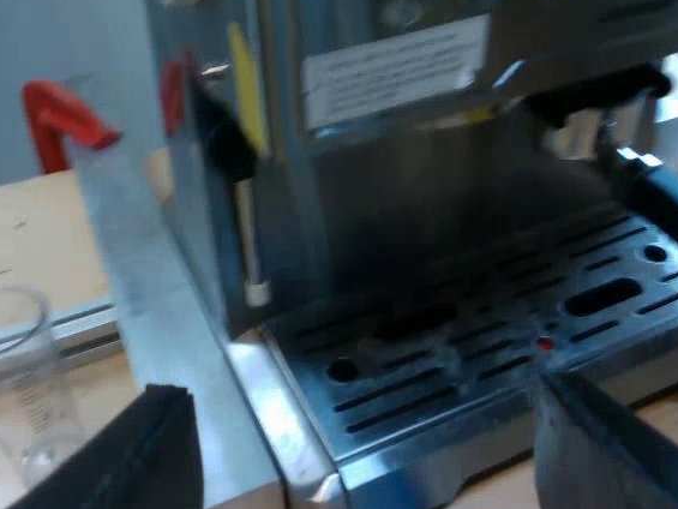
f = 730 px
How far does pixel column 41, row 352 lie from the point of view of this shot? Use inches. Format: JSON Answer: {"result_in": 14.7}
How far does pixel column 180, row 323 lie from the point of view of this shot? Use inches. Format: JSON Answer: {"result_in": 17.9}
How far does pixel column 438, row 0 lie from the point of view of this shot? Use inches. Format: JSON Answer: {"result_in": 9.7}
